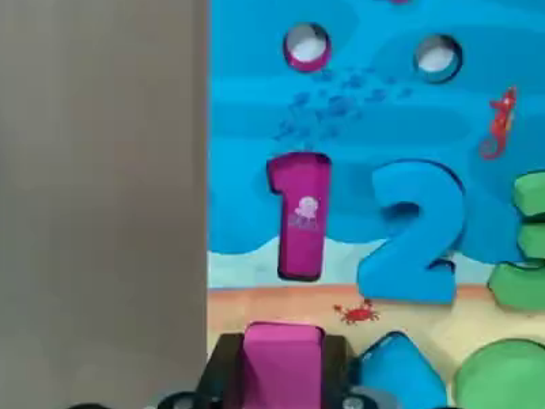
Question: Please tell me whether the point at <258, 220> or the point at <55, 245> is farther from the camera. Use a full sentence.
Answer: Ranking the point at <258, 220> and the point at <55, 245> by depth, the farther comes out as the point at <55, 245>.

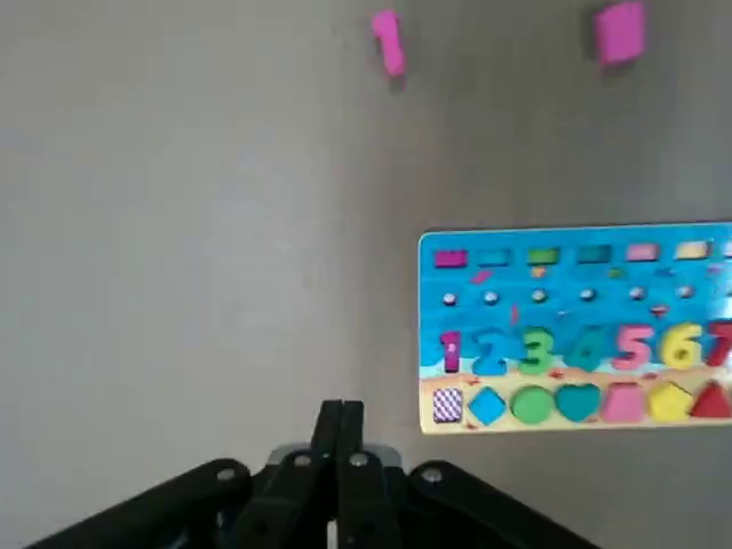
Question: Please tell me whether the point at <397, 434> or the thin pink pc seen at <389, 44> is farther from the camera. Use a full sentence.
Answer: Ranking the point at <397, 434> and the thin pink pc seen at <389, 44> by depth, the farther comes out as the point at <397, 434>.

